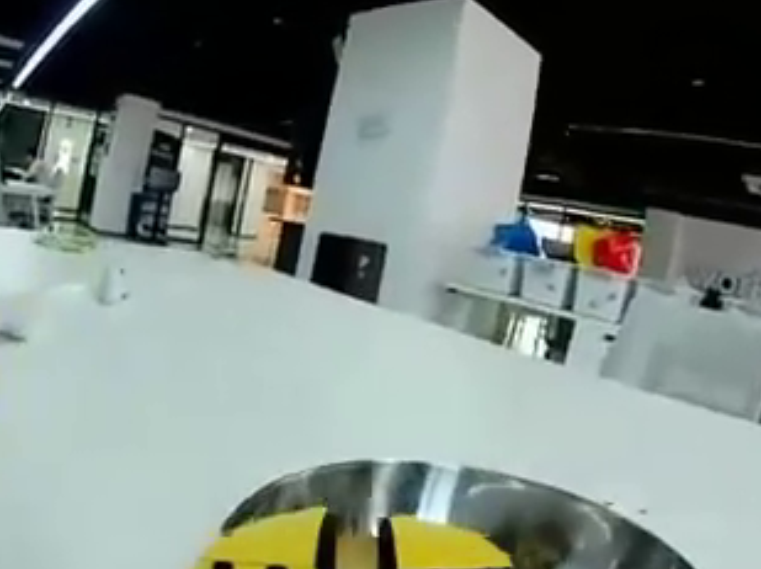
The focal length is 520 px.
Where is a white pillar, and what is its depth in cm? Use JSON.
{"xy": [434, 99], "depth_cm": 301.5}
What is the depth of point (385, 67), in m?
3.336
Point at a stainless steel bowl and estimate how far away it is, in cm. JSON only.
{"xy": [575, 550], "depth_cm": 19.0}
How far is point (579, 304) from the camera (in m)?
2.310
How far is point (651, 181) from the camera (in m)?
5.675
